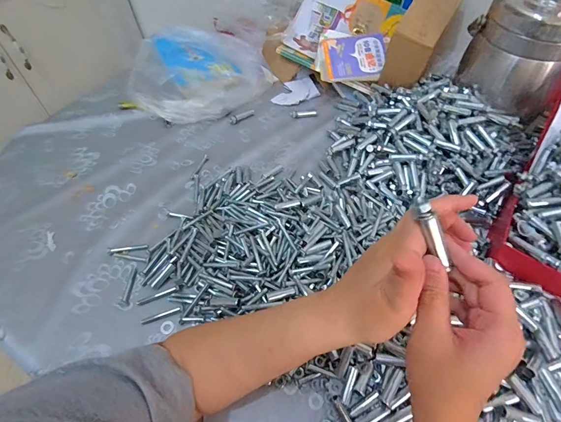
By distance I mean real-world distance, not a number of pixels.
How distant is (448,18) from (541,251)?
44.1cm

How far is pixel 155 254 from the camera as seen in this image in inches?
18.74

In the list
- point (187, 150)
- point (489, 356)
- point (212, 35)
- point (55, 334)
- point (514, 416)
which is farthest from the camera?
point (212, 35)

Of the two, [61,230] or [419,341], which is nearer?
[419,341]

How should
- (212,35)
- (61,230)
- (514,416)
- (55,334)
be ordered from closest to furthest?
(514,416), (55,334), (61,230), (212,35)

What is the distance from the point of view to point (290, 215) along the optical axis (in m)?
0.49

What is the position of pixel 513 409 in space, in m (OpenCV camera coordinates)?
(0.232, 0.198, 0.328)

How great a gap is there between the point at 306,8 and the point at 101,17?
0.95 metres

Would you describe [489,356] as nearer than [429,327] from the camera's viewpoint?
Yes

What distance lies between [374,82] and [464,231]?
49.0 centimetres

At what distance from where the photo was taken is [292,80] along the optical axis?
2.378ft

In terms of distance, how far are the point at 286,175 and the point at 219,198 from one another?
4.91 inches

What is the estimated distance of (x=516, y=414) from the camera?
32.6 centimetres

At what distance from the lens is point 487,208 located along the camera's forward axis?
1.650 feet

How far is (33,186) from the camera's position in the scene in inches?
21.89

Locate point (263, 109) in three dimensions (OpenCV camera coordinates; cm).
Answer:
(-3.6, -20.9, 67.7)

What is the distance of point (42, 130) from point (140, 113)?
0.632 ft

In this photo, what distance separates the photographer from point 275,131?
0.64 metres

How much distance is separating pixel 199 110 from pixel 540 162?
1.848ft

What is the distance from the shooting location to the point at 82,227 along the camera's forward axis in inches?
20.13

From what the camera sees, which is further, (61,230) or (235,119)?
(235,119)

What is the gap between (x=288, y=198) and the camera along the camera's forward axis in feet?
1.66

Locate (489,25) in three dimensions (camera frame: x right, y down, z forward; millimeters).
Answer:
(324, -286, 510)
